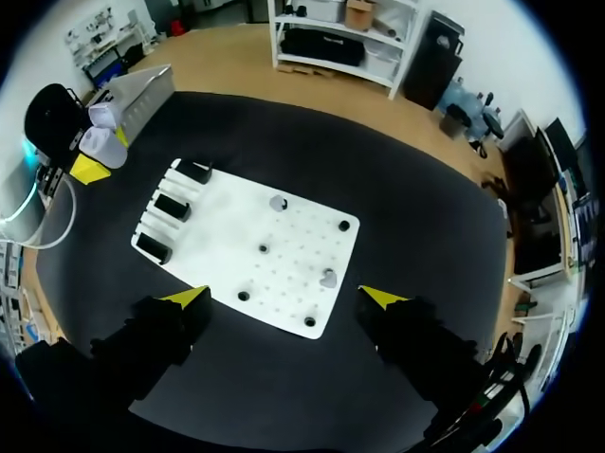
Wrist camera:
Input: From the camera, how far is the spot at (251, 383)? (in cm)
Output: 18.9 centimetres
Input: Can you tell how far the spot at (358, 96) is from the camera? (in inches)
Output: 55.2 inches
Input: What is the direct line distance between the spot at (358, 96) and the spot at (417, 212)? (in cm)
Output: 160.1 centimetres
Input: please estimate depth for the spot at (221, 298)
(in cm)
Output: 21.5 centimetres
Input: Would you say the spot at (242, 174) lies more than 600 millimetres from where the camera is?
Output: nope
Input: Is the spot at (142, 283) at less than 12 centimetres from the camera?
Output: nope
